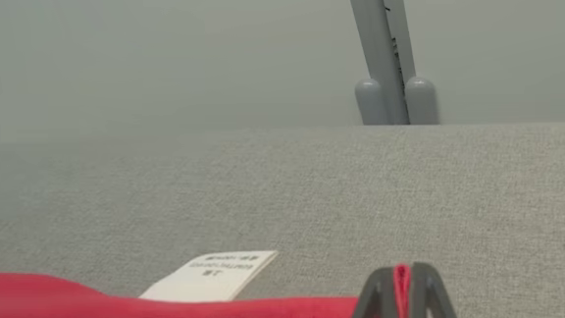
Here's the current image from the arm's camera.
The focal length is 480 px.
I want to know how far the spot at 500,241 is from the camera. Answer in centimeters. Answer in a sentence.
The z-distance from the camera to the spot at 500,241 is 20.8 centimeters.
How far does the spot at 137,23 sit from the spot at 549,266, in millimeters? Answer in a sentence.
The actual distance between the spot at 549,266 and the spot at 137,23 is close to 689 millimeters.
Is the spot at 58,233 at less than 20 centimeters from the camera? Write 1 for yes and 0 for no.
0
